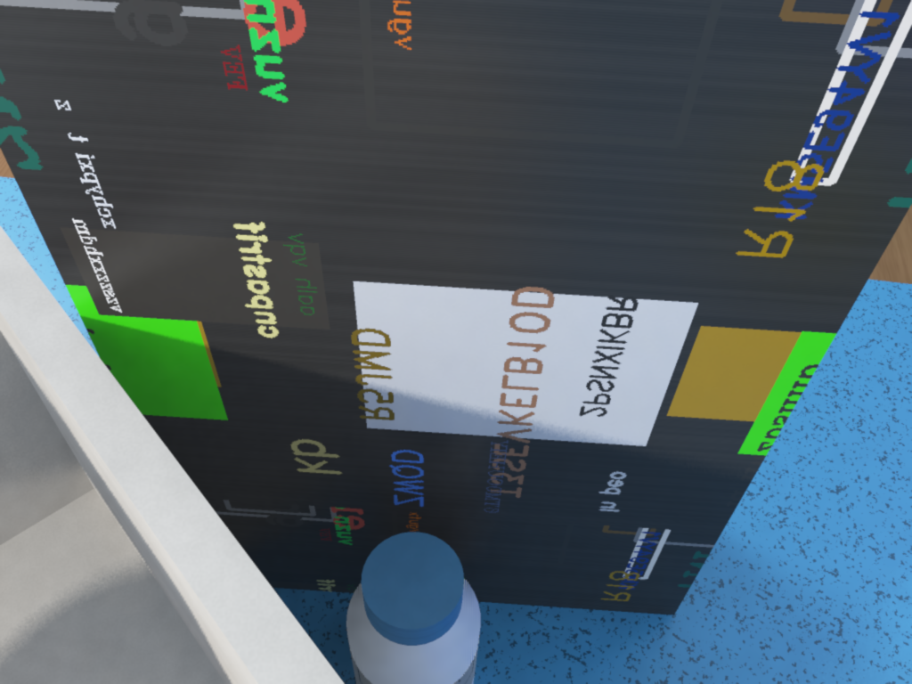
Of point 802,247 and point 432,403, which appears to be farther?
point 432,403

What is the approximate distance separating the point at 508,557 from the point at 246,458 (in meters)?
0.106

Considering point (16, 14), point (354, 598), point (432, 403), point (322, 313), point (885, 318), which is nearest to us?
point (16, 14)

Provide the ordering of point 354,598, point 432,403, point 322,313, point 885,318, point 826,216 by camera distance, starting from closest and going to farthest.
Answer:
point 826,216 → point 322,313 → point 432,403 → point 354,598 → point 885,318

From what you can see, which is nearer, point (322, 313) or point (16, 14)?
point (16, 14)

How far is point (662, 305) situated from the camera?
210 millimetres

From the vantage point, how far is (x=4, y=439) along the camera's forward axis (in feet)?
1.077

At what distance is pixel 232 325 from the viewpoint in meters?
0.226

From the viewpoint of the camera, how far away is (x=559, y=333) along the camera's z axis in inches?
8.67

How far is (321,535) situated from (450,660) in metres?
0.074

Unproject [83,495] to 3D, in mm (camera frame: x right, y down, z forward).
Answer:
(-161, 66, 378)

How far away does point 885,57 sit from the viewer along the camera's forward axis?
155 mm

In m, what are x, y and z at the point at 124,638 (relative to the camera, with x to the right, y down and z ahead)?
(-0.129, 0.115, 0.340)

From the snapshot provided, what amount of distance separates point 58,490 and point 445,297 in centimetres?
23.6

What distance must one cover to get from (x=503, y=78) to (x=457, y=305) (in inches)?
2.56

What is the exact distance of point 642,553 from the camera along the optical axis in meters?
0.313

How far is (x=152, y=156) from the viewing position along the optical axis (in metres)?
0.183

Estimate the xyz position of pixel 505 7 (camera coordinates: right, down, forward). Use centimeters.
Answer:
(0.9, -5.8, 15.2)

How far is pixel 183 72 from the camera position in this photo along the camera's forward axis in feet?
0.547

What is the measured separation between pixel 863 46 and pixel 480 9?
0.068 meters

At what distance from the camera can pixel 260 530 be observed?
31.7 centimetres

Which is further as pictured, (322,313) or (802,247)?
(322,313)

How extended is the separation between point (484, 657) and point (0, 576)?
0.648 ft
